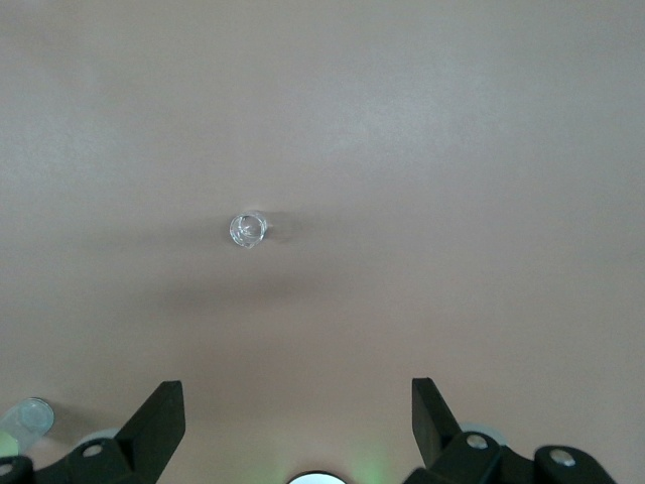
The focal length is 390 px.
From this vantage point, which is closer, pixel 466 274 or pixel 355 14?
pixel 355 14

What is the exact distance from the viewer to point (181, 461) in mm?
726

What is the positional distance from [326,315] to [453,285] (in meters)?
0.22

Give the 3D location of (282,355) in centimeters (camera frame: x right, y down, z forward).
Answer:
(-7.4, 19.5, 67.9)

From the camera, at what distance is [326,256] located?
643 mm

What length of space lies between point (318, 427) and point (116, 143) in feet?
1.95

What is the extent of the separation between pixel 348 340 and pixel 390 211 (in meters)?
0.23

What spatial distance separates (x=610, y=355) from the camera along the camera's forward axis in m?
0.67

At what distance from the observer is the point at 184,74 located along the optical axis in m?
0.59

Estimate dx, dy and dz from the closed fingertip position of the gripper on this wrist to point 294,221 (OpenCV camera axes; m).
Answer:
(-0.038, -0.096, 0.469)

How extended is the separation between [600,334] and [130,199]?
2.684 feet

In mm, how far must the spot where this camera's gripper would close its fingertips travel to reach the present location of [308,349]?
527

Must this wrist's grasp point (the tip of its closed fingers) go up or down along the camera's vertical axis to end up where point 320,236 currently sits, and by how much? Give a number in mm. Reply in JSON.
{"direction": "up", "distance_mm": 71}

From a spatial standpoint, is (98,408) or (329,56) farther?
(98,408)

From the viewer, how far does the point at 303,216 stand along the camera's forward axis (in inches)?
24.81

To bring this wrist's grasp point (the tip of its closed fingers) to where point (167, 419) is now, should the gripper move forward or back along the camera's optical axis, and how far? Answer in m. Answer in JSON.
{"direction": "back", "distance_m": 0.029}

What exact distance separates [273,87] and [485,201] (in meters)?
0.38

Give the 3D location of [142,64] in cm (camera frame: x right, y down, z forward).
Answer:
(-27.7, -27.3, 58.8)

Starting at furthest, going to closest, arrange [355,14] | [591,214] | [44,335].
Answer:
1. [44,335]
2. [591,214]
3. [355,14]

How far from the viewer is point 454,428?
0.379ft

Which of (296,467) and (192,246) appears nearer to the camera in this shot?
(192,246)

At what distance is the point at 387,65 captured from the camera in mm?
583

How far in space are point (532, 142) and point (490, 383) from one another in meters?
0.41

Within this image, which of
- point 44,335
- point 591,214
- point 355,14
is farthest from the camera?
point 44,335

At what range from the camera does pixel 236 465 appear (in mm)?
726

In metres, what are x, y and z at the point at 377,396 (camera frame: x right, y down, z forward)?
(0.093, 0.273, 0.692)

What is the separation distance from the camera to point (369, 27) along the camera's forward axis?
22.55 inches
